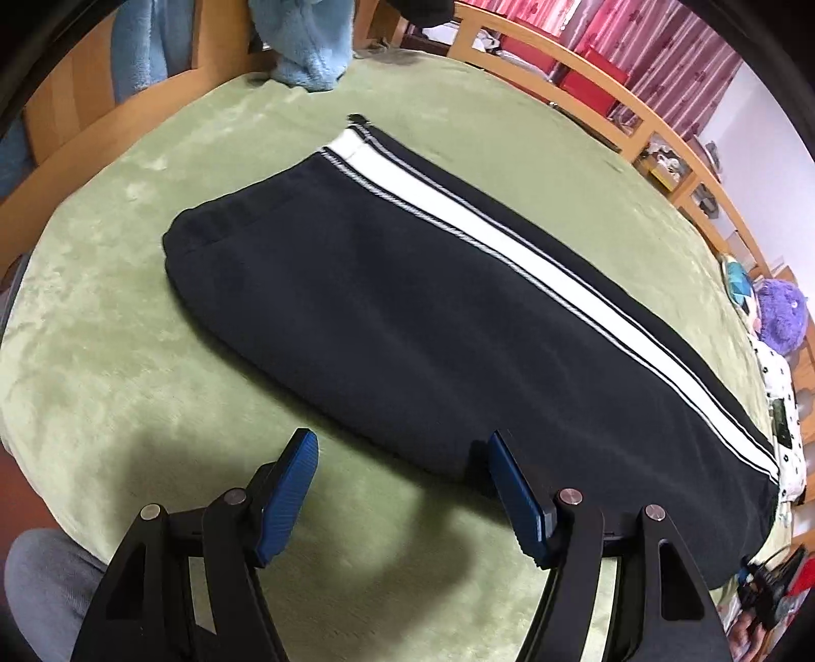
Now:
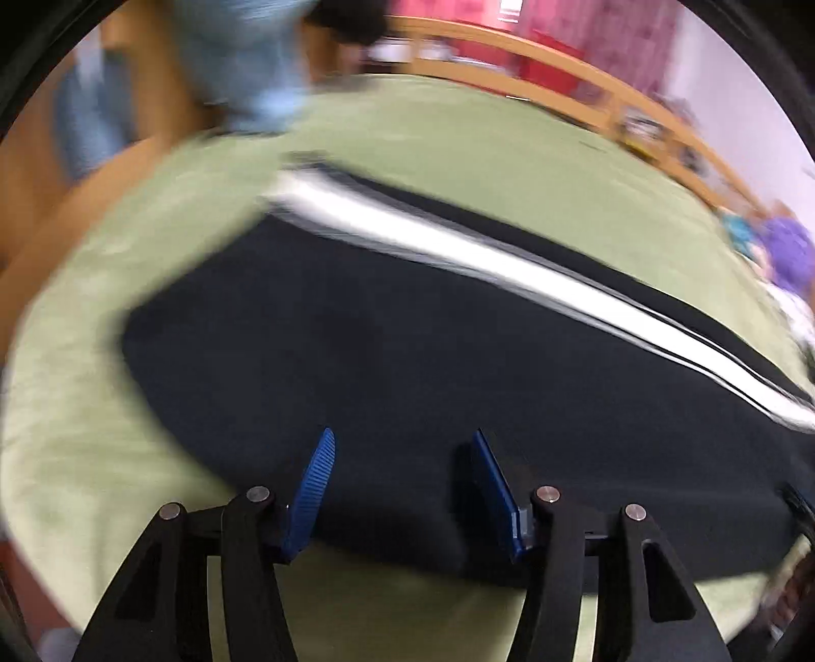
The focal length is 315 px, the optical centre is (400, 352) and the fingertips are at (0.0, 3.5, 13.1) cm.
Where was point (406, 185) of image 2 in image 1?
[434, 163]
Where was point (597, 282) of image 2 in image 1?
[591, 286]
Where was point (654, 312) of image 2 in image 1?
[637, 324]
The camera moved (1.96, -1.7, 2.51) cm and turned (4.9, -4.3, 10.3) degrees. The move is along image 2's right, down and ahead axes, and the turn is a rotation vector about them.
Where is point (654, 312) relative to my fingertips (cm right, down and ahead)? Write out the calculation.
In image 1: (637, 324)
Lens distortion: too large to triangulate
Depth: about 19.8 cm
Right of the camera: about 21.2 cm
Down from the camera: about -3.3 cm
Offset = (right, down, depth) - fingertips = (21.2, -3.3, 19.8) - (0.0, 3.5, 13.1) = (21.2, -6.8, 6.7) cm
Between the fingers? no
